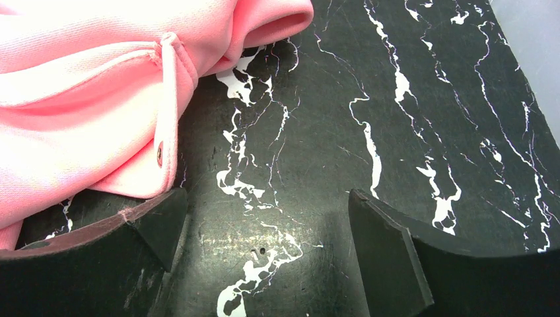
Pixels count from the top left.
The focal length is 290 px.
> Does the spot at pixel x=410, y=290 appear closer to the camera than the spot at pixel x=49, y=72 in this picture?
yes
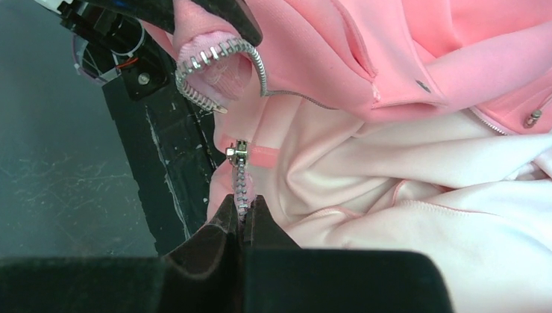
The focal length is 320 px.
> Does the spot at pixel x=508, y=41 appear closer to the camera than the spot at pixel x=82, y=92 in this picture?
yes
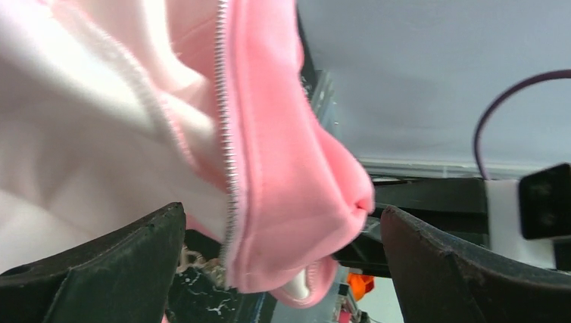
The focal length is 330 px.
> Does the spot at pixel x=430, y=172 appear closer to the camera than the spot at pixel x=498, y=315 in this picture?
no
